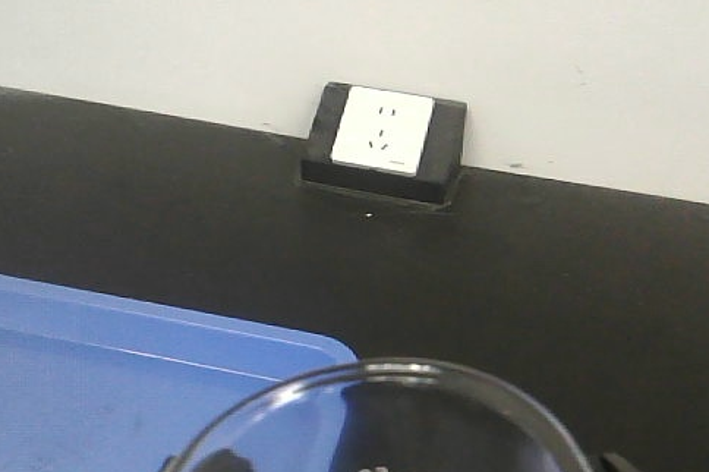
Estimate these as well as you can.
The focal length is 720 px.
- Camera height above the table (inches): 14.1
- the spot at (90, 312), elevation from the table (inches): 1.1
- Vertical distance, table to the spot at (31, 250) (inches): 0.0
